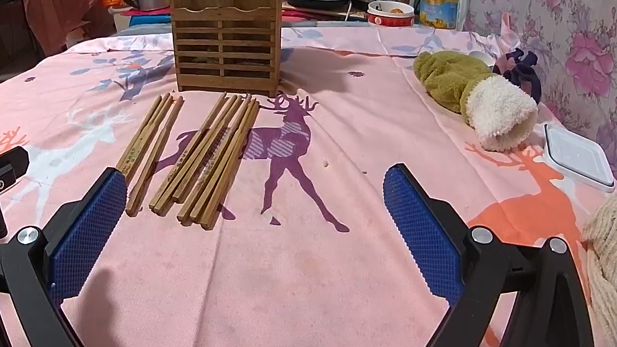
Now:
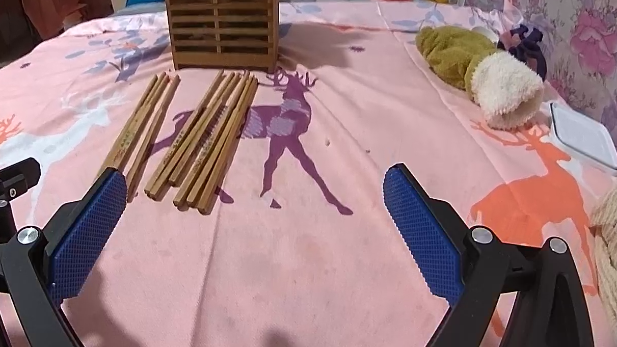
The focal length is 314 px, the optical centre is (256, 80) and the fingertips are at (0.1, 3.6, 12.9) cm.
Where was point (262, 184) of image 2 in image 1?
[262, 203]
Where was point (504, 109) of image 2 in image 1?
[497, 132]
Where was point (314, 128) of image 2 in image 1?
[313, 150]
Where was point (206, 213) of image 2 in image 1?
[208, 229]
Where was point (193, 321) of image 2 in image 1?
[195, 328]
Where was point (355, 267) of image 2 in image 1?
[352, 281]
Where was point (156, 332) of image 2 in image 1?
[158, 337]
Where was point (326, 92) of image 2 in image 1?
[325, 117]
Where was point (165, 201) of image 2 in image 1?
[169, 216]
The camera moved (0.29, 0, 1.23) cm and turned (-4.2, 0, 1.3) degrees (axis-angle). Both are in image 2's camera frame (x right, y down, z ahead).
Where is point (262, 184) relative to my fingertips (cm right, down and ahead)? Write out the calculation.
Match in image 1: (262, 203)
Lens distortion: small
Corrected for the turn = (262, 203) rotated by (4.2, 0, -1.3) degrees = (264, 177)
Parallax in y = 177 − 184 = -7 px, too small to triangulate
Estimated depth ≈ 22.6 cm
Right of the camera ≈ 0.4 cm
Down from the camera ≈ 7.8 cm
From the fingertips = (right, down, depth) − fingertips = (0.4, 7.8, 22.6) − (0.1, 3.6, 12.9) = (0.3, 4.2, 9.7) cm
Between the fingers? no
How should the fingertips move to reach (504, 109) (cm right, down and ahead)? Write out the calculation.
Match in image 1: (497, 132)
Lens distortion: too large to triangulate
Estimated depth ≈ 23.7 cm
Right of the camera ≈ 24.4 cm
Down from the camera ≈ 2.9 cm
From the fingertips = (right, down, depth) − fingertips = (24.4, 2.9, 23.7) − (0.1, 3.6, 12.9) = (24.3, -0.7, 10.8) cm
Between the fingers? no
